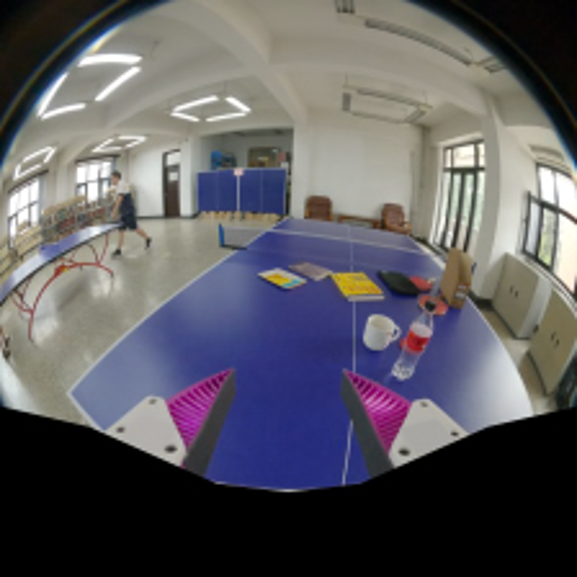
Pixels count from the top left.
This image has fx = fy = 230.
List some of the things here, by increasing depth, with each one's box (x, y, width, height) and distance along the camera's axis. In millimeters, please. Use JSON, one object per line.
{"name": "clear plastic bottle", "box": [392, 301, 43, 80], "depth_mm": 484}
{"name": "white mug", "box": [363, 314, 36, 36], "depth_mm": 626}
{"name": "red table tennis paddle", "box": [417, 294, 31, 23], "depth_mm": 897}
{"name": "brown cardboard box", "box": [440, 247, 31, 62], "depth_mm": 903}
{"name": "yellow book", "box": [332, 273, 52, 28], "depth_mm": 1046}
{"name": "black pouch", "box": [379, 270, 41, 26], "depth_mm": 1120}
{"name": "red table tennis paddle", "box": [410, 276, 23, 15], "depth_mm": 1133}
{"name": "yellow book", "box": [258, 268, 49, 20], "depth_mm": 1134}
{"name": "grey book", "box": [288, 263, 44, 18], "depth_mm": 1223}
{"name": "brown armchair", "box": [381, 203, 31, 31], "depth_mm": 5722}
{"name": "brown armchair", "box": [304, 196, 28, 26], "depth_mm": 5907}
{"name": "blue folding partition", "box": [198, 167, 88, 47], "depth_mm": 6197}

